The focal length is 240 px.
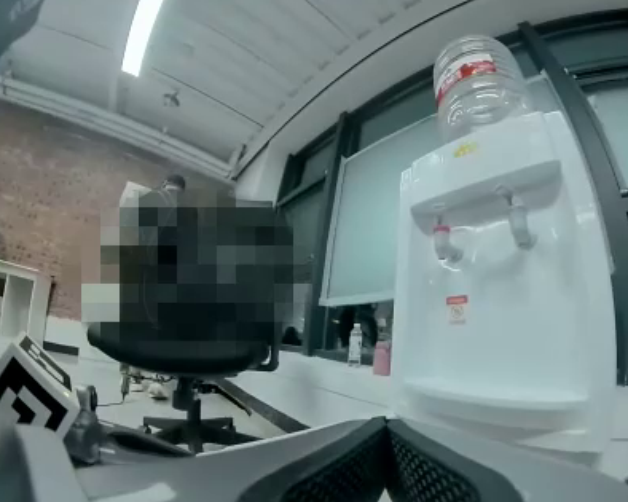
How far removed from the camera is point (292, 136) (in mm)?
2667

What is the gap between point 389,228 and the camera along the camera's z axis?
138.5 centimetres

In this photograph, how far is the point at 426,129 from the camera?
4.668ft

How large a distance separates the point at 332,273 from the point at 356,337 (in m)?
0.629

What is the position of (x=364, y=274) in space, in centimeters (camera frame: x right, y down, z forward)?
(29.8, 14.0, 143.7)

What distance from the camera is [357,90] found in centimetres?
197.4

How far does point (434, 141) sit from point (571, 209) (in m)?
1.377

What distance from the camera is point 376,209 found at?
60.07 inches

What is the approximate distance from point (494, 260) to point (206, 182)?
358.5 cm

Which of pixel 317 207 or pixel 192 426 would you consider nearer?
pixel 192 426

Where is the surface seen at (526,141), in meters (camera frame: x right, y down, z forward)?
(0.267, -0.167, 0.239)

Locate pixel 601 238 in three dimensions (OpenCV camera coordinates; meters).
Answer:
(0.284, -0.033, 0.138)

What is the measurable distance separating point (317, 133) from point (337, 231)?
52.95 inches

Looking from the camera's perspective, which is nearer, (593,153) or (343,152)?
(593,153)

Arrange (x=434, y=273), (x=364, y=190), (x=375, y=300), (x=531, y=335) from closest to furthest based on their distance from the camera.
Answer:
(x=531, y=335), (x=434, y=273), (x=375, y=300), (x=364, y=190)

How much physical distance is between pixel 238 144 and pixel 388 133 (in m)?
2.197

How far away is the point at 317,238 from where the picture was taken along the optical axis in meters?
1.813

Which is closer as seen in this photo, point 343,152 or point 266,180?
point 343,152

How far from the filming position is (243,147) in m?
3.323

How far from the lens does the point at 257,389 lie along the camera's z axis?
55.13 inches

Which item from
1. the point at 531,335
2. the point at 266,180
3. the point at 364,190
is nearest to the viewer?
the point at 531,335

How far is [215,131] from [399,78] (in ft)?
7.501

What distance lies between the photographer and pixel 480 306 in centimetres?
25.8
